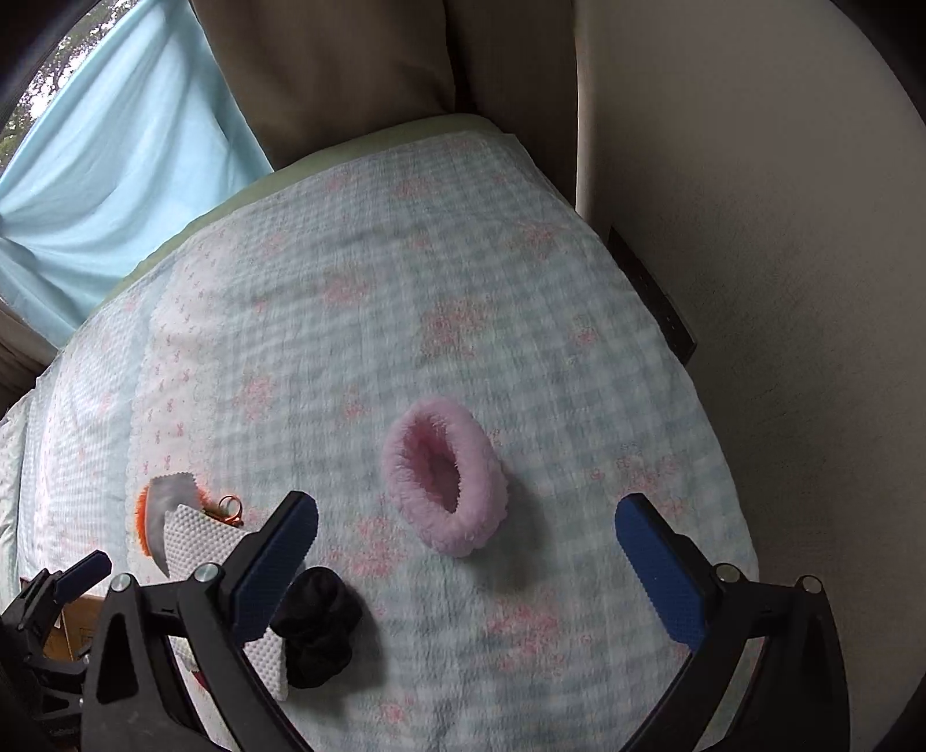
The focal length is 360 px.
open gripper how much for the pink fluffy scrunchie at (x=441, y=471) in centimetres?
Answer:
5.3
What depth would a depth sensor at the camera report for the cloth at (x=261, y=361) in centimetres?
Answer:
27.6
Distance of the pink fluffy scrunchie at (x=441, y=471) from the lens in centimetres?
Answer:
17.3
